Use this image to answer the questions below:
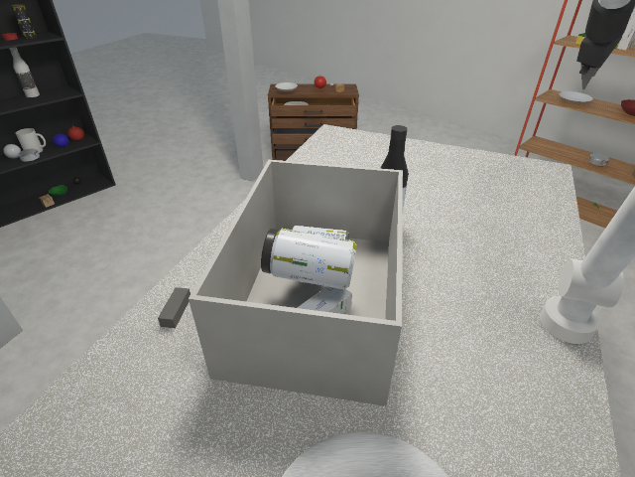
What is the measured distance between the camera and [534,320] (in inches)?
27.37

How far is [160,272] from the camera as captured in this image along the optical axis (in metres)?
1.783

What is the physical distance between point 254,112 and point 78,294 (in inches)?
49.46

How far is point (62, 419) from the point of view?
0.554 m

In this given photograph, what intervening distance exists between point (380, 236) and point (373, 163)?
363 millimetres

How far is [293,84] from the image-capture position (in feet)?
8.047

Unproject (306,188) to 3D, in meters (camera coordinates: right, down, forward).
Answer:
(-0.023, -0.101, 0.814)

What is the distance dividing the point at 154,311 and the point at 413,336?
0.446 meters

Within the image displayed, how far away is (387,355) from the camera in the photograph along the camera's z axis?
0.502 m

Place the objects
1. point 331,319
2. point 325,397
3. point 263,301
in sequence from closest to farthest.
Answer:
1. point 331,319
2. point 325,397
3. point 263,301

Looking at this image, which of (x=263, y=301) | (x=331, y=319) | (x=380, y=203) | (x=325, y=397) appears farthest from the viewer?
(x=380, y=203)

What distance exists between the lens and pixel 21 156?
2.006m

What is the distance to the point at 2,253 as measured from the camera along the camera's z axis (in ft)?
6.176

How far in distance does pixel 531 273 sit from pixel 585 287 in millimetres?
189

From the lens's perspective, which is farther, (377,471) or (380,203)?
(380,203)

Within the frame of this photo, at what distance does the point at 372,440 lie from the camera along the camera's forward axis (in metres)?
0.518

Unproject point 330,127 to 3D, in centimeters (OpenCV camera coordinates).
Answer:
(4.5, -36.9, 135.3)

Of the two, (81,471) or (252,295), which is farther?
(252,295)

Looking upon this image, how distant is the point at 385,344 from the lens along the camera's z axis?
491mm

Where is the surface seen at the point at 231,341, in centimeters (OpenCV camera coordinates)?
(-11.4, 13.6, 53.9)

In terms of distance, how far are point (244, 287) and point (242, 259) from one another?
0.057m

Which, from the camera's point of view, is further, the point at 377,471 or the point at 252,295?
the point at 252,295

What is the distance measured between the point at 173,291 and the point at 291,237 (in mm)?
247
